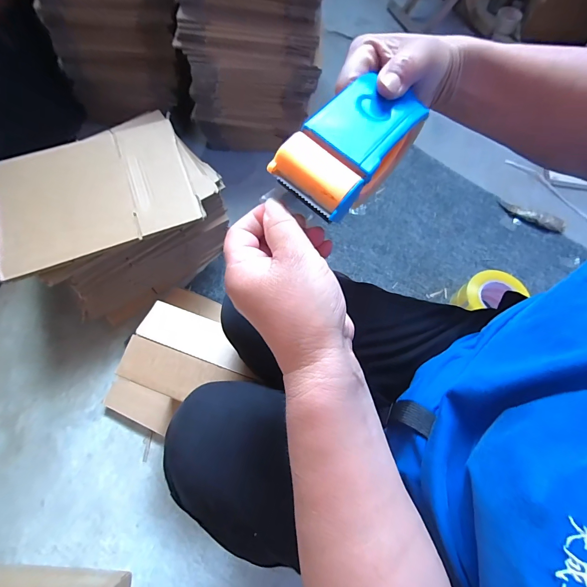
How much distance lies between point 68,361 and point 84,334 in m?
0.067

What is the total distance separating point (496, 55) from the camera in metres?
0.294

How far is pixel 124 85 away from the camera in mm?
912

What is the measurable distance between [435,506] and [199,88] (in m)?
0.958

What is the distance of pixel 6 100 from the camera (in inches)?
33.32

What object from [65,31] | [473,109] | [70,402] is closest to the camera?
[473,109]

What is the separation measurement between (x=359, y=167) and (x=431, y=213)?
73.4cm

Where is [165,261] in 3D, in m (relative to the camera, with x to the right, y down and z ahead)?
(-0.303, -0.075, 0.784)

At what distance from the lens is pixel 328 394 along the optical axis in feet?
0.618

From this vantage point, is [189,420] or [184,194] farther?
[184,194]

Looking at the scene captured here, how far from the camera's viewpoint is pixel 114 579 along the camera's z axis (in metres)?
0.520

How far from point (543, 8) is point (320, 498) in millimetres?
1687

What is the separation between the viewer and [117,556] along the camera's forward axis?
0.575 metres

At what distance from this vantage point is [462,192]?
928 mm

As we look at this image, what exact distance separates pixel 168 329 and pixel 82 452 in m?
0.393

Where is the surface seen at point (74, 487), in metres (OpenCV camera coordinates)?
(-0.429, 0.383, 0.637)

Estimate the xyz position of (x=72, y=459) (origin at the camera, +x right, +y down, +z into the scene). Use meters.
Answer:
(-0.444, 0.336, 0.656)

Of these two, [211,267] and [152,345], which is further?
[211,267]

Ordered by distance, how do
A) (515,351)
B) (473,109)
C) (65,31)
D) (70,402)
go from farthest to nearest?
(65,31) > (70,402) > (473,109) > (515,351)

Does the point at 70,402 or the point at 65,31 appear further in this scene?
the point at 65,31

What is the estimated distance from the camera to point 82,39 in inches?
32.14

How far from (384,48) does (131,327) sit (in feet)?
2.380

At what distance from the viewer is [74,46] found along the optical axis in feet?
2.743
